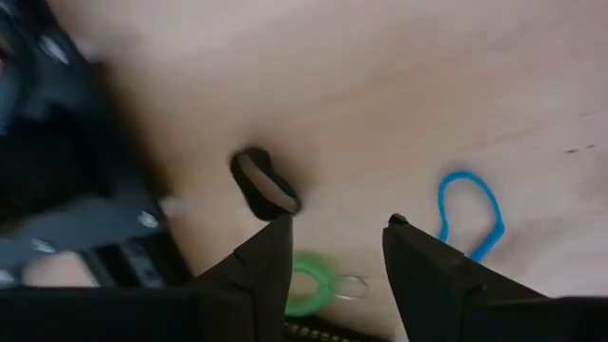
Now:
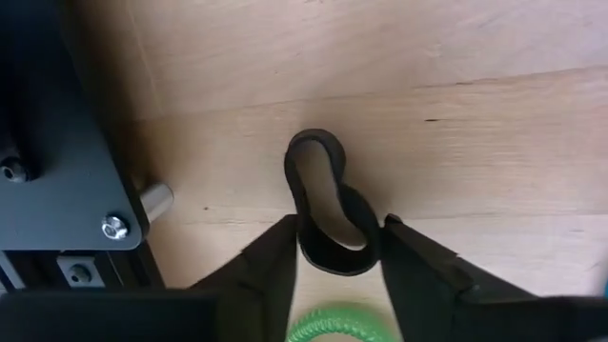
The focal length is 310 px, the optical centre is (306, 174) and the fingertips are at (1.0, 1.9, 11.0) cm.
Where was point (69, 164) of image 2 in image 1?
[119, 188]
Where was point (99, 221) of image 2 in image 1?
[137, 217]
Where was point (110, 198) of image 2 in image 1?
[141, 203]
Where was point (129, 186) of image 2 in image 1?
[152, 195]
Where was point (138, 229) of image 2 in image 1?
[161, 220]
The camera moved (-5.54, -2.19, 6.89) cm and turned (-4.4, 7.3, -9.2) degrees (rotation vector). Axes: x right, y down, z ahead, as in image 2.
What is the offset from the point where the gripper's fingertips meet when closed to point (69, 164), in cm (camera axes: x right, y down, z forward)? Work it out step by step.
Match in image 1: (119, 188)
Lens distortion: small
Corrected for the turn = (119, 188) rotated by (4.4, -7.3, 9.2) degrees = (62, 128)
Shift in y = 128 − 164 = -36 px
Pixels from centre = 128 − 174 = -46 px
Depth = (focal length × move down − pixels from centre × move ahead) ÷ shift = (310 × (-2.19) − (-46) × 6.89) ÷ (-36) = (-678.9 − (-316.94)) ÷ (-36) = -361.96 ÷ (-36) = 10.1 cm
Right of the camera ≈ -7.9 cm
Down from the camera ≈ -0.3 cm
From the fingertips = (right, down, depth) − fingertips = (-7.9, -0.3, 10.1) − (1.0, 1.9, 11.0) = (-8.9, -2.2, -0.9) cm
Between the fingers? no
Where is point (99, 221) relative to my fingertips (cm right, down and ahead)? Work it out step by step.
Match in image 1: (137, 217)
Lens distortion: small
Corrected for the turn = (137, 217) rotated by (4.4, -7.3, 9.2) degrees = (79, 163)
Shift in y = 163 − 221 = -58 px
Pixels from centre = 163 − 174 = -11 px
Depth = (focal length × move down − pixels from centre × move ahead) ÷ shift = (310 × (-2.19) − (-11) × 6.89) ÷ (-58) = (-678.9 − (-75.79)) ÷ (-58) = -603.11 ÷ (-58) = 10.4 cm
Right of the camera ≈ -7.1 cm
Down from the camera ≈ 1.6 cm
From the fingertips = (right, down, depth) − fingertips = (-7.1, 1.6, 10.4) − (1.0, 1.9, 11.0) = (-8.1, -0.3, -0.6) cm
Between the fingers? no
